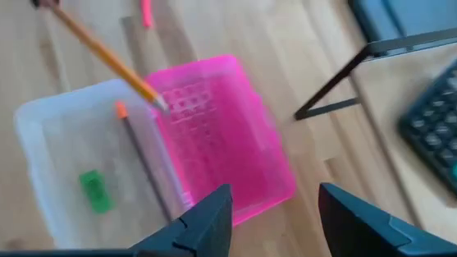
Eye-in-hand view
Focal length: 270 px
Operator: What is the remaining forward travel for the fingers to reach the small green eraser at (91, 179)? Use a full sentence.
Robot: The approach depth from the fingertips to the small green eraser at (91, 179) is about 0.181 m.
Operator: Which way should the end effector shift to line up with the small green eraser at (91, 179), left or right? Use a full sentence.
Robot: To center on the small green eraser at (91, 179), the arm must translate left.
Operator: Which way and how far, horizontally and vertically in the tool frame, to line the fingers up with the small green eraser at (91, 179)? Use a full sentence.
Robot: The alignment correction needed for the small green eraser at (91, 179) in the gripper frame is 0.201 m left and 0.086 m down.
